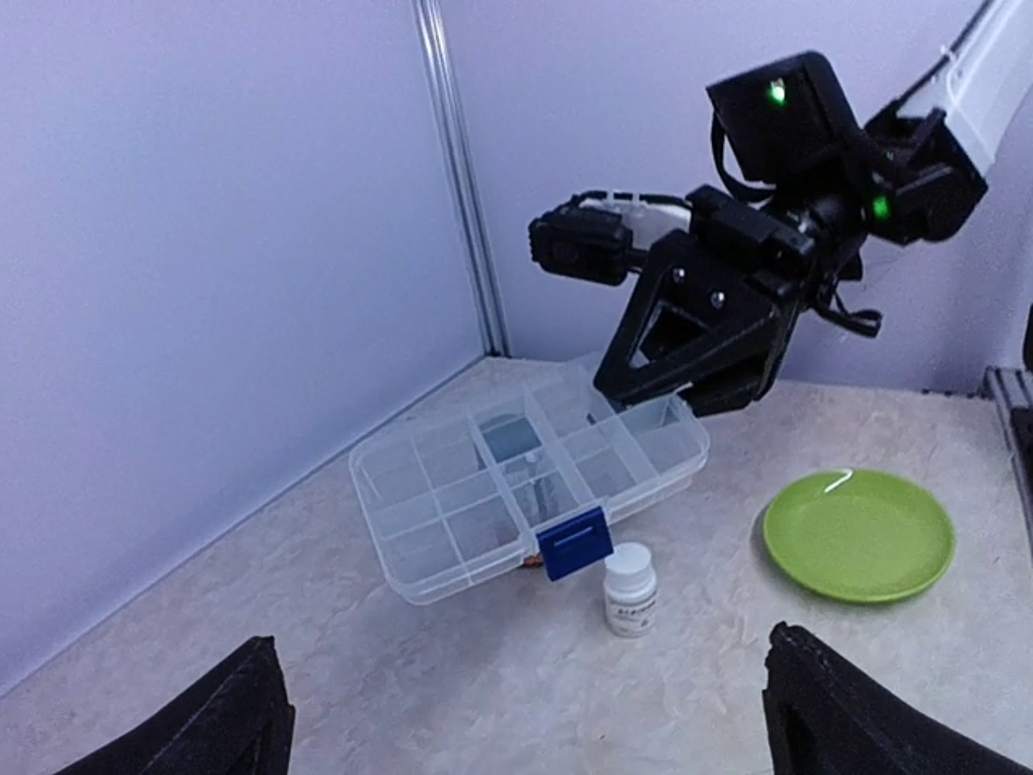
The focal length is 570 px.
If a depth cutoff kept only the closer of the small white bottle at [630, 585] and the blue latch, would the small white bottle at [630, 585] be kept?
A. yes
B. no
B. no
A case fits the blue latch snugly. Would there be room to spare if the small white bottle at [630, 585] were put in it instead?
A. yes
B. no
B. no
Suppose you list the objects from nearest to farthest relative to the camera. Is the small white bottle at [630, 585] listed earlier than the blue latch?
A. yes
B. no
B. no
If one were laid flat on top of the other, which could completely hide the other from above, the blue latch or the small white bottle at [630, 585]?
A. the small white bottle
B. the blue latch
A. the small white bottle
